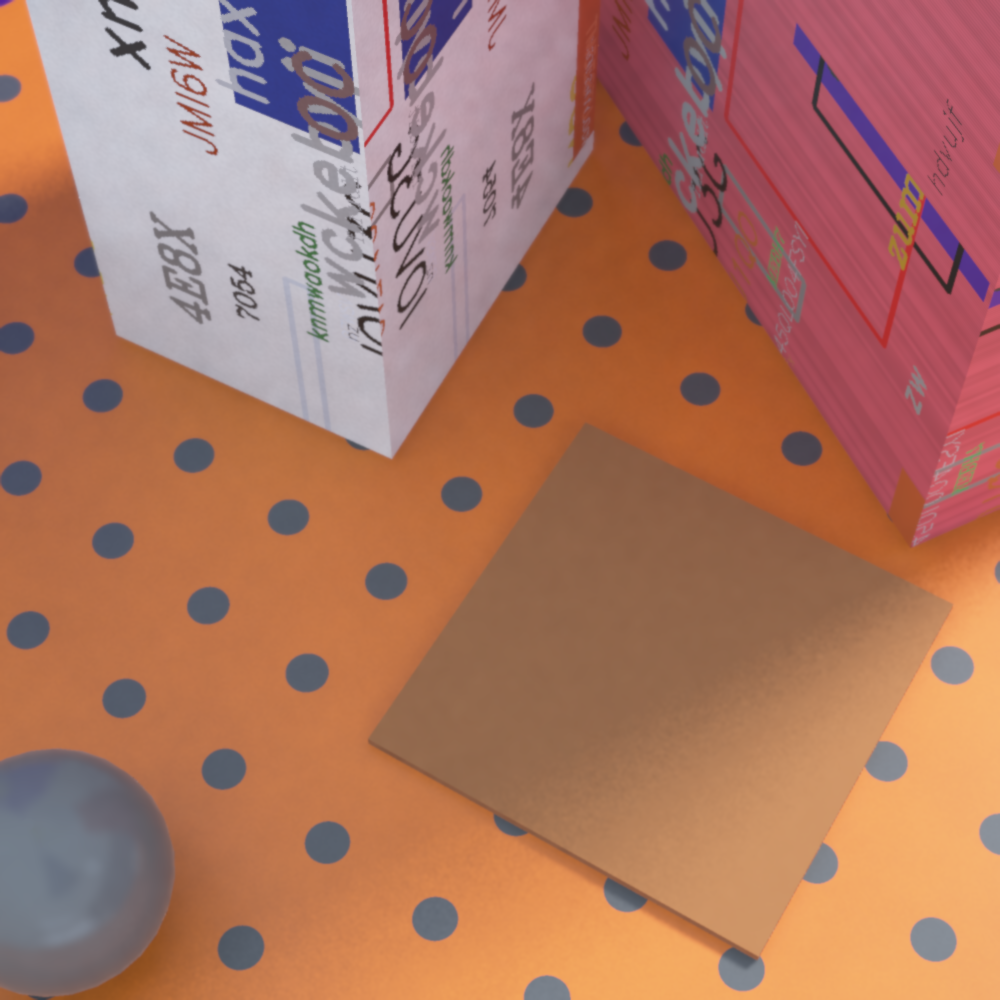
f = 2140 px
<question>From the viewpoint of this shot, is the spot at (x=831, y=227) under 10 inches away? (yes/no)</question>
<answer>No</answer>
<question>Okay, the tile near (x=665, y=685) versus the ball near (x=77, y=871): which one's closer to the camera? Reply in plain English.</question>
<answer>When the tile near (x=665, y=685) and the ball near (x=77, y=871) are compared by distance to the camera, the closer is the ball.</answer>
<question>What is the depth value of the spot at (x=740, y=294), in inches? Reply in plain English.</question>
<answer>In this image, the depth of the spot at (x=740, y=294) is roughly 18.3 inches.</answer>
<question>The spot at (x=151, y=0) — depth, in inches? Reply in plain English.</question>
<answer>From where the picture was taken, the spot at (x=151, y=0) is about 14.0 inches away.</answer>
<question>Is the separation between the spot at (x=640, y=595) and the camera under 40 inches? (yes/no)</question>
<answer>Yes</answer>
<question>What's the distance to the spot at (x=35, y=80) from the camera position, in inches? Reply in plain English.</question>
<answer>Seen from the camera, the spot at (x=35, y=80) lies at a depth of 19.6 inches.</answer>
<question>what's the real distance the ball near (x=77, y=871) to the spot at (x=669, y=477)
Report lengths in inches. Reply in plain English.</question>
<answer>The actual distance between the ball near (x=77, y=871) and the spot at (x=669, y=477) is close to 5.9 inches.</answer>
<question>i need the depth for the spot at (x=684, y=143)
Report lengths in inches. Reply in plain English.</question>
<answer>The z-distance from the camera to the spot at (x=684, y=143) is 18.2 inches.</answer>
